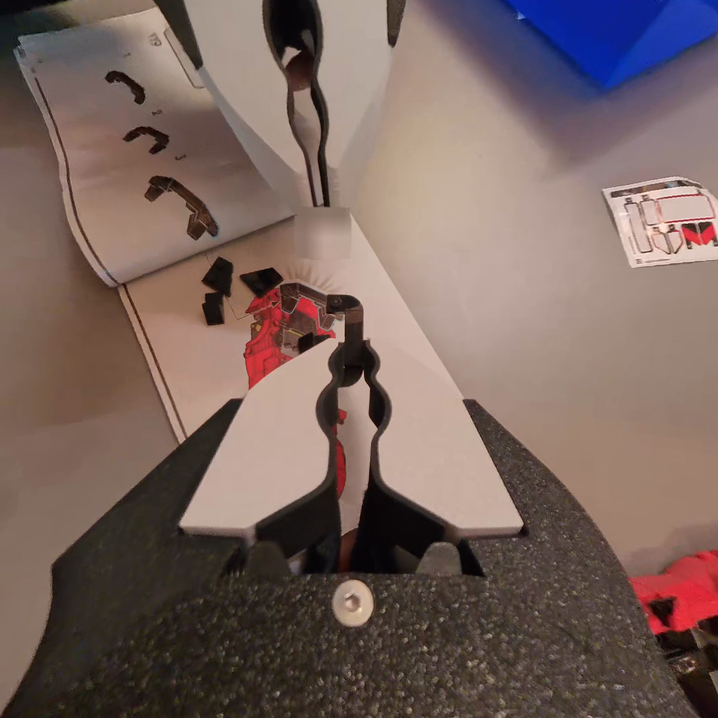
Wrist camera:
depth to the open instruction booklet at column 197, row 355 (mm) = 167
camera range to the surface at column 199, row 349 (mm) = 168
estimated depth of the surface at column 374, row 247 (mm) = 190
